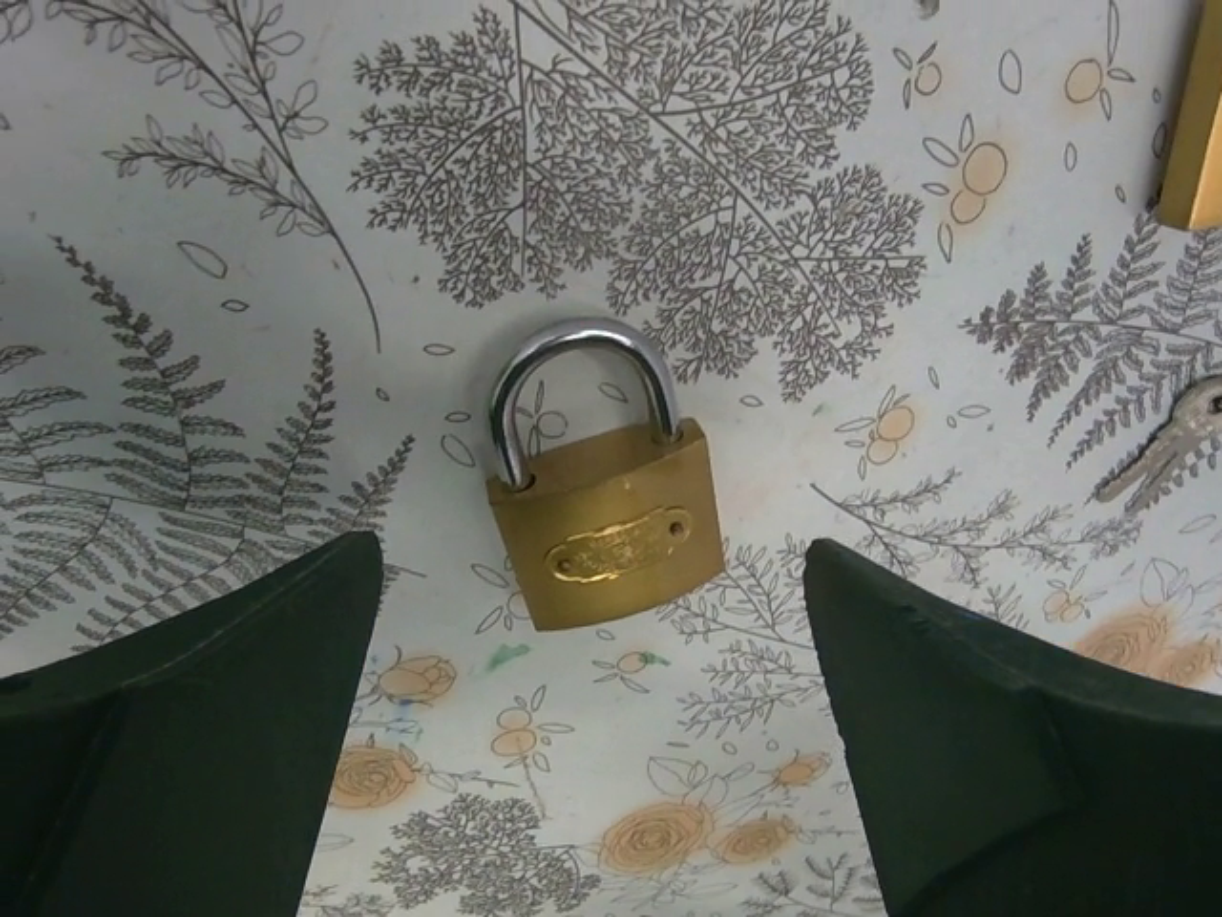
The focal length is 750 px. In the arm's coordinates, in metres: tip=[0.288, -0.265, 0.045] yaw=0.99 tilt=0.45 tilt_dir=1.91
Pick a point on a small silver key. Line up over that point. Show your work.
Small silver key: at (1186, 444)
Spot straight below the gripper: (577, 530)
Gap right in the picture ~ 0.180 m
Gap up in the picture ~ -0.008 m (measured parallel to the ground, though from here the point appears above the landing spot)
Picture right, in the arm's axes = (cos(yaw), sin(yaw)) = (cos(0.99), sin(0.99)) = (0.549, 0.836)
Picture up, in the arm's axes = (-sin(yaw), cos(yaw)) = (-0.836, 0.549)
Move = gap right * picture right + gap up * picture up = 0.180 * (0.549, 0.836) + (-0.008) * (-0.836, 0.549) = (0.106, 0.146) m
Goal = tip + move = (0.288, -0.265) + (0.106, 0.146) = (0.394, -0.119) m
Length of the move = sqrt(0.106**2 + 0.146**2) = 0.180 m
Lined up already (within 0.02 m)? 0.180 >= 0.02, so no
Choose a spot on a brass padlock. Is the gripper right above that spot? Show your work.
Brass padlock: at (608, 526)
Spot straight below the gripper: (577, 530)
Gap right in the picture ~ 0.007 m
Gap up in the picture ~ 0.000 m
Picture right, in the arm's axes = (cos(yaw), sin(yaw)) = (cos(0.99), sin(0.99)) = (0.549, 0.836)
Picture up, in the arm's axes = (-sin(yaw), cos(yaw)) = (-0.836, 0.549)
Move = gap right * picture right + gap up * picture up = 0.007 * (0.549, 0.836) + 0.000 * (-0.836, 0.549) = (0.004, 0.006) m
Goal = tip + move = (0.288, -0.265) + (0.004, 0.006) = (0.292, -0.259) m
Length of the move = sqrt(0.004**2 + 0.006**2) = 0.007 m
Lined up (within 0.02 m)? 0.007 < 0.02, so yes
